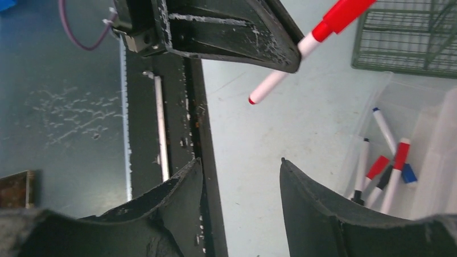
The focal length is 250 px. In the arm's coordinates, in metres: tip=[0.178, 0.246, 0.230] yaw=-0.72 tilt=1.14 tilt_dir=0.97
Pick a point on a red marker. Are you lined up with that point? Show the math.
Red marker: at (404, 144)
Going straight down, the gripper lands at: (279, 181)
Gap right in the picture: about 0.157 m
Gap up in the picture: about 0.039 m
Picture right, in the arm's axes = (cos(yaw), sin(yaw)) = (cos(-0.72), sin(-0.72)) = (0.752, -0.659)
Picture up, in the arm's axes = (-sin(yaw), cos(yaw)) = (0.659, 0.752)
Move = gap right * picture right + gap up * picture up = 0.157 * (0.752, -0.659) + 0.039 * (0.659, 0.752) = (0.144, -0.074) m
New position = tip + move = (0.178, 0.246) + (0.144, -0.074) = (0.322, 0.172) m
Length of the move = sqrt(0.144^2 + (-0.074)^2) = 0.162 m
Lined up (within 0.02 m)? 0.162 >= 0.02, so no
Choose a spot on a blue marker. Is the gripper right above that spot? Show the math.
Blue marker: at (409, 177)
Going straight down, the gripper lands at: (279, 181)
Gap right in the picture: about 0.161 m
Gap up in the picture: about 0.000 m
Picture right, in the arm's axes = (cos(yaw), sin(yaw)) = (cos(-0.72), sin(-0.72)) = (0.752, -0.659)
Picture up, in the arm's axes = (-sin(yaw), cos(yaw)) = (0.659, 0.752)
Move = gap right * picture right + gap up * picture up = 0.161 * (0.752, -0.659) + 0.000 * (0.659, 0.752) = (0.121, -0.106) m
New position = tip + move = (0.178, 0.246) + (0.121, -0.106) = (0.299, 0.140) m
Length of the move = sqrt(0.121^2 + (-0.106)^2) = 0.161 m
Lined up (within 0.02 m)? 0.161 >= 0.02, so no
